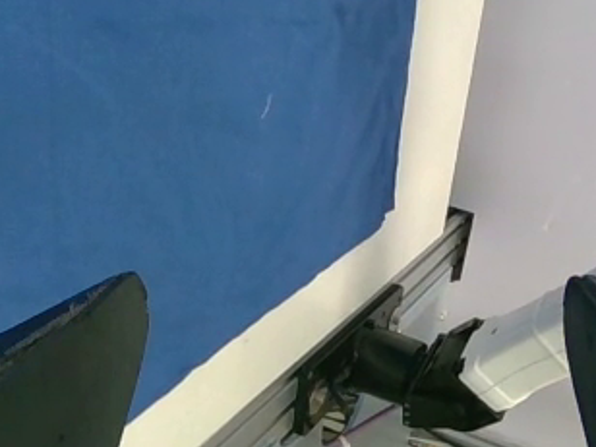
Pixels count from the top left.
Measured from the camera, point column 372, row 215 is 647 mm away.
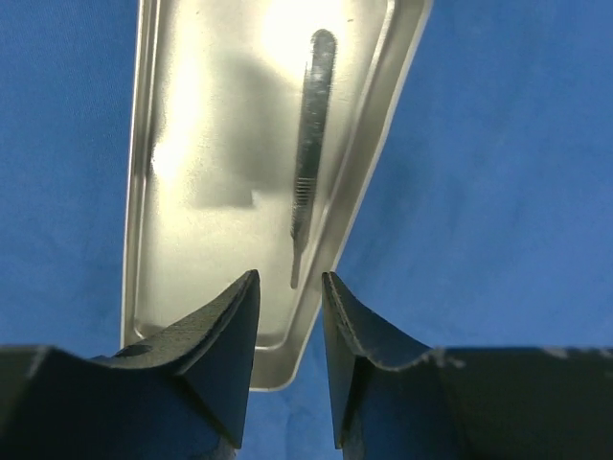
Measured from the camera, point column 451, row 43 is 152 mm away.
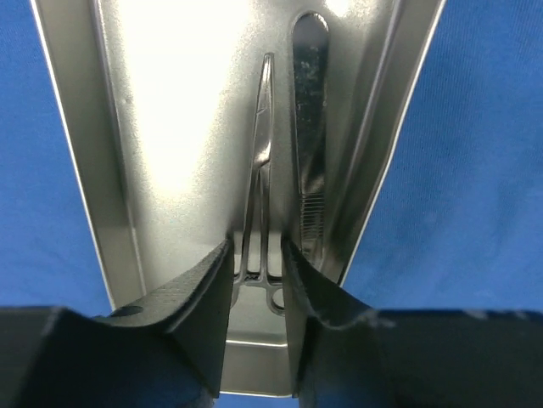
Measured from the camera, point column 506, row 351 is 30 mm away.
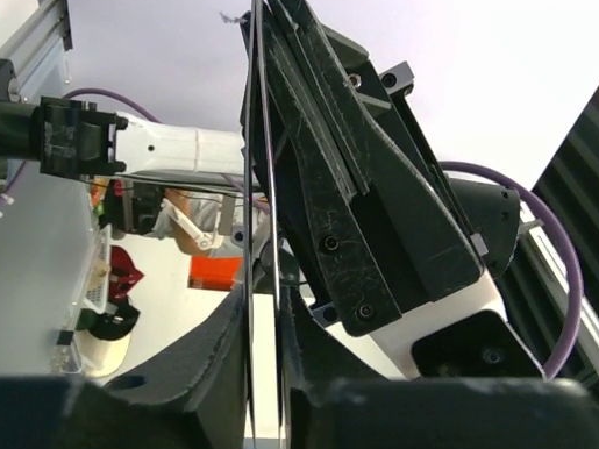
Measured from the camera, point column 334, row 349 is 90 mm away.
